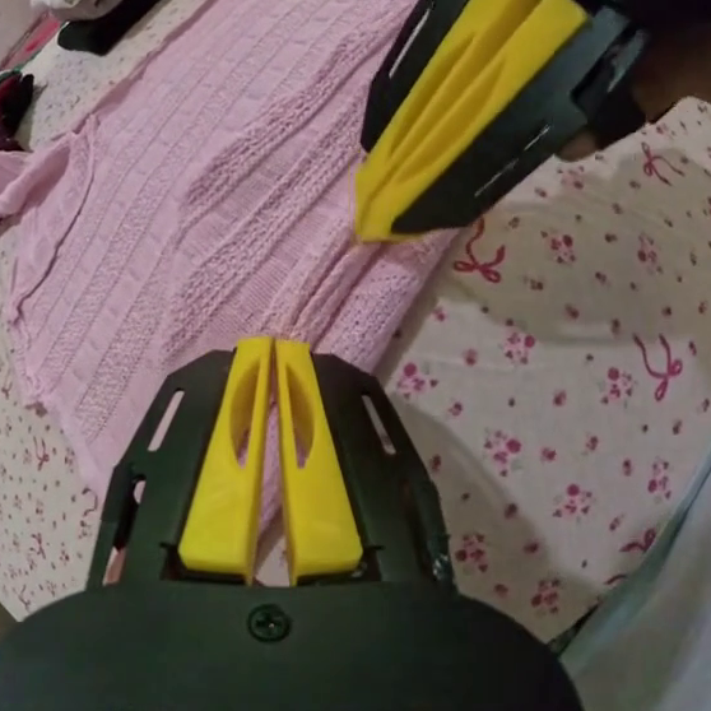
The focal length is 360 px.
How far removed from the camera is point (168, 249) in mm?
235

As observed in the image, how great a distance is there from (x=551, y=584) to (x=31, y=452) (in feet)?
1.435

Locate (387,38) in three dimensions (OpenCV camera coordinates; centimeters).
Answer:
(3.7, -22.6, 20.2)

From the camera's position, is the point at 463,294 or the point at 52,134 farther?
the point at 52,134

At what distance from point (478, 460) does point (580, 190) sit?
0.165 m

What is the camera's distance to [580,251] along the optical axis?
0.591ft

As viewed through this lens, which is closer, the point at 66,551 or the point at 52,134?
the point at 66,551

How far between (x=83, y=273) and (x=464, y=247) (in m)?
0.313

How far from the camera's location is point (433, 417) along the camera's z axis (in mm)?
186

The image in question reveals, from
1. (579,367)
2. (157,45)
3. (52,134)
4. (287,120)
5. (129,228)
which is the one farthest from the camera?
(52,134)

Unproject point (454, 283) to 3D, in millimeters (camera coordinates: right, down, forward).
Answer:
(55, -38, 193)

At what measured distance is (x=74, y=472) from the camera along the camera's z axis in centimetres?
23.4

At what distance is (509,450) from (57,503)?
360 mm

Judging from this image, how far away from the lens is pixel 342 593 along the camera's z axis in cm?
5.2

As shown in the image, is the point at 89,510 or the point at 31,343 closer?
the point at 89,510

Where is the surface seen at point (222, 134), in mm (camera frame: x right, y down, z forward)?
(-100, -181, 244)

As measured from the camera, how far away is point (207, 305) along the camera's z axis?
196 mm

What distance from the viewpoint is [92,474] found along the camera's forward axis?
0.742ft

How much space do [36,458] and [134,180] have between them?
29.0 centimetres

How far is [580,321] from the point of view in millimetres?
176

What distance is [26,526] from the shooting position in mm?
242

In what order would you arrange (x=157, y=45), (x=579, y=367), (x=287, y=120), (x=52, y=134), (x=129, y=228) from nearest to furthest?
(x=579, y=367)
(x=287, y=120)
(x=129, y=228)
(x=157, y=45)
(x=52, y=134)

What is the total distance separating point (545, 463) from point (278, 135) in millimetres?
244
